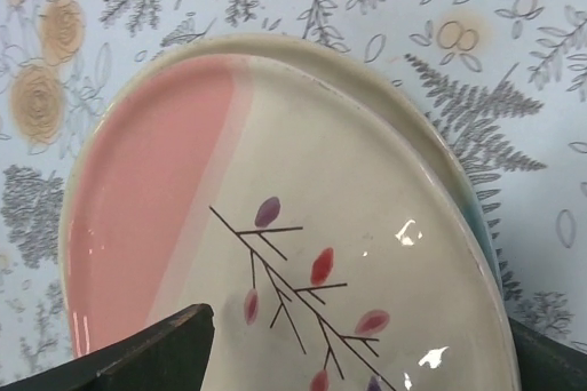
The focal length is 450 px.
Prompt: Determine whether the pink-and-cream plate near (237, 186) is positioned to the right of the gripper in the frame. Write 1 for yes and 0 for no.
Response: 0

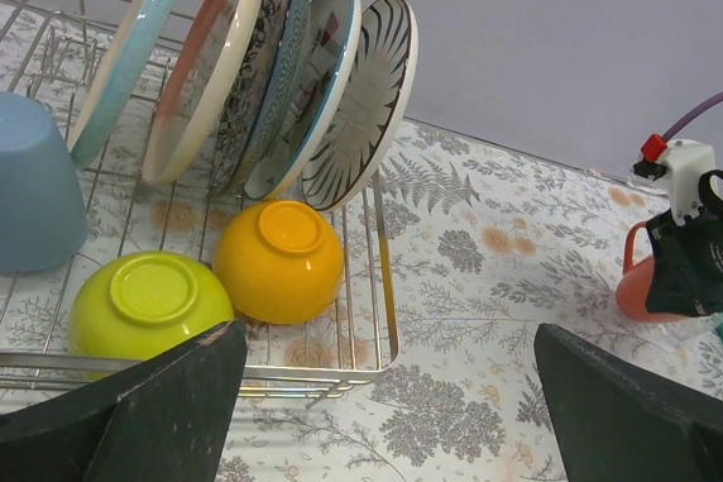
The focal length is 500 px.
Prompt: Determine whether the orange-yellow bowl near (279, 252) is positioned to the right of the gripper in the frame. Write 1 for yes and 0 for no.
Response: 0

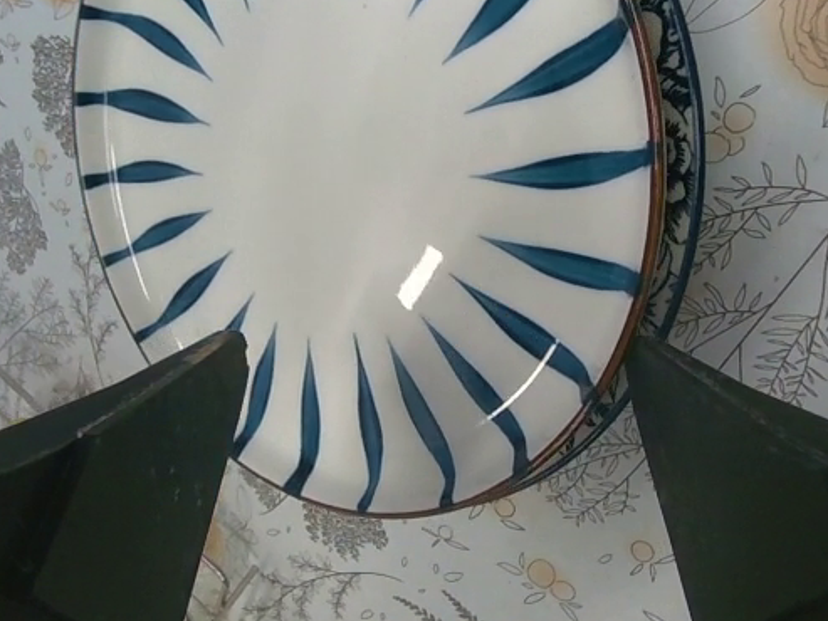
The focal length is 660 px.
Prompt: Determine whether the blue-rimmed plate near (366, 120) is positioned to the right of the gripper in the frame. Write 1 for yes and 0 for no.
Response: 0

